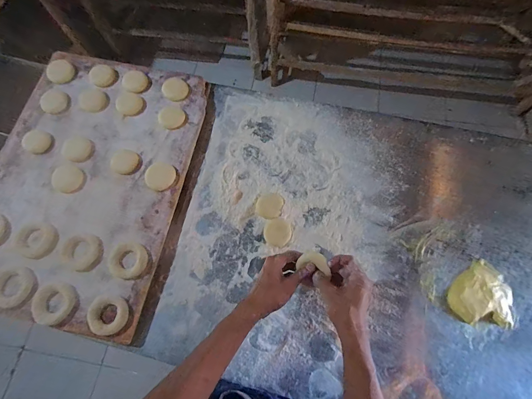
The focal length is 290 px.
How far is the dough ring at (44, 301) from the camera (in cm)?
53.4
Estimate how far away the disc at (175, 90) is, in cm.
69.2
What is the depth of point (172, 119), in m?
0.667
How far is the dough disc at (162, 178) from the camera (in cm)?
62.2
